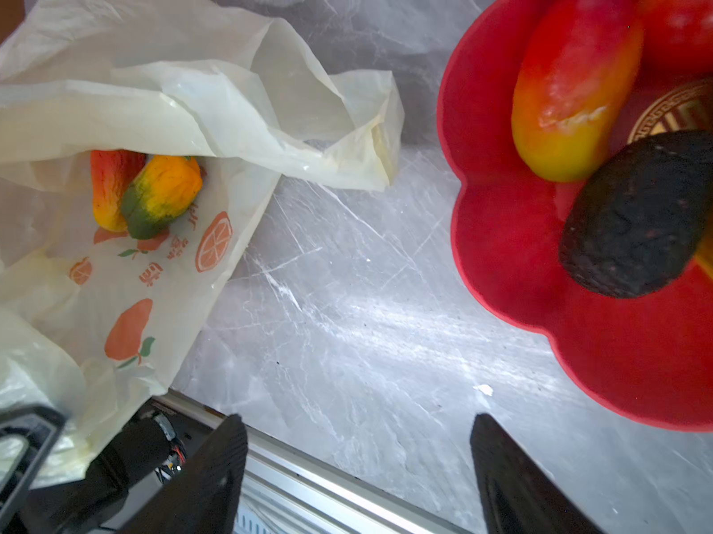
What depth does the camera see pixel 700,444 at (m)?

0.176 m

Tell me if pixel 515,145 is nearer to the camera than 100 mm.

No

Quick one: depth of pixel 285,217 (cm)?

28.1 cm

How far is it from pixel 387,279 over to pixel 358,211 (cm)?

5.8 cm

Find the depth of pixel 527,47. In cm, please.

14.2 cm

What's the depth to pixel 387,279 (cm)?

24.6 cm

